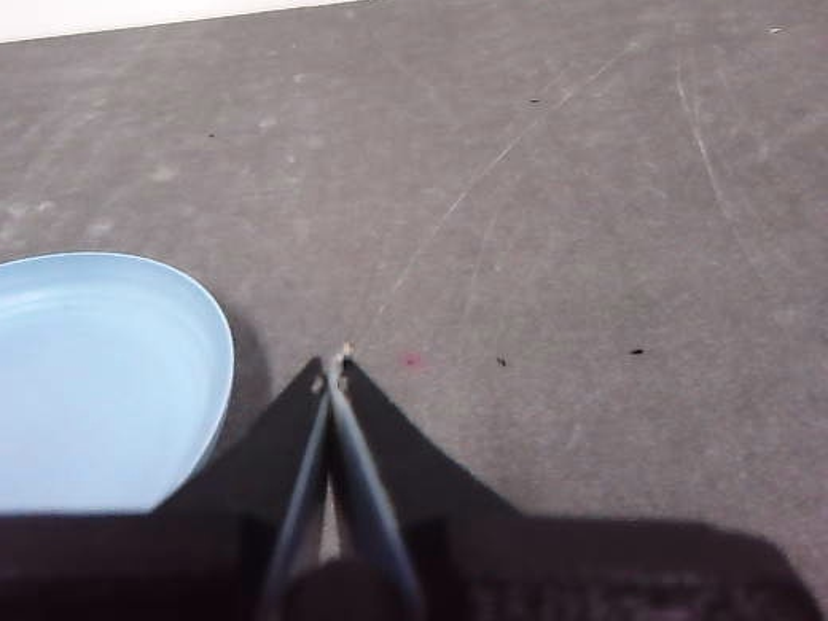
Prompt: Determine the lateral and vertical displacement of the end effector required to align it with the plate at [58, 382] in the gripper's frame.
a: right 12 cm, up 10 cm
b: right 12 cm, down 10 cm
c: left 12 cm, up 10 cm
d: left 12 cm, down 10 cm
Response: d

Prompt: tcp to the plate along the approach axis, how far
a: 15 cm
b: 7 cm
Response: a

